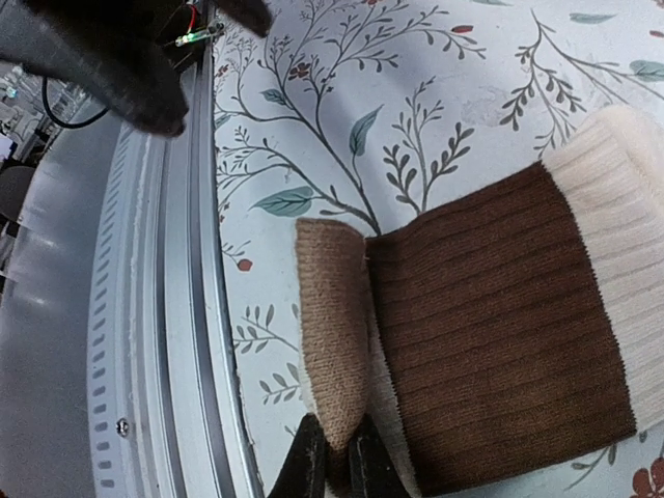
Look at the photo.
Input: What depth would a depth sensor at the camera report for pixel (x=497, y=156)?
(A) 0.199 m
(B) 0.114 m
Output: B
Input: What depth would a depth sensor at the camera report for pixel (x=286, y=449)?
(A) 0.056 m
(B) 0.107 m
Output: B
Input: What depth would a depth sensor at the camera report for pixel (x=545, y=432)?
(A) 0.480 m
(B) 0.251 m
(C) 0.131 m
(D) 0.068 m
Output: D
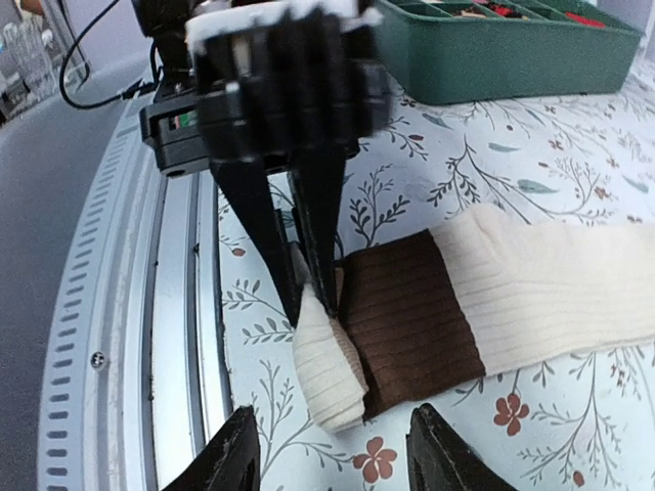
Input: What depth would a depth sensor at the camera report for pixel (x=488, y=298)?
(A) 0.163 m
(B) 0.239 m
Output: A
Input: What depth would a depth sensor at the camera report for pixel (x=163, y=216)?
(A) 0.038 m
(B) 0.127 m
(C) 0.070 m
(D) 0.233 m
Output: D
Input: What depth would a depth sensor at the camera report for pixel (x=415, y=269)?
(A) 0.172 m
(B) 0.090 m
Output: A
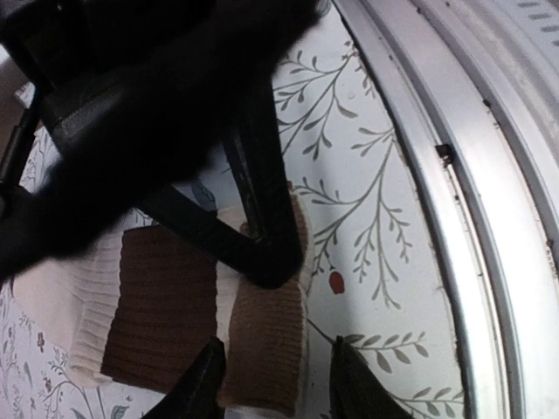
Input: What depth would a depth sensor at the camera report for pixel (x=137, y=326)?
(A) 0.033 m
(B) 0.248 m
(C) 0.126 m
(D) 0.064 m
Output: C
Input: What depth would a depth sensor at the camera report for pixel (x=521, y=260)?
(A) 0.161 m
(B) 0.079 m
(C) 0.330 m
(D) 0.038 m
Output: B
Input: What depth would a depth sensor at the camera report for pixel (x=487, y=357)?
(A) 0.074 m
(B) 0.145 m
Output: A
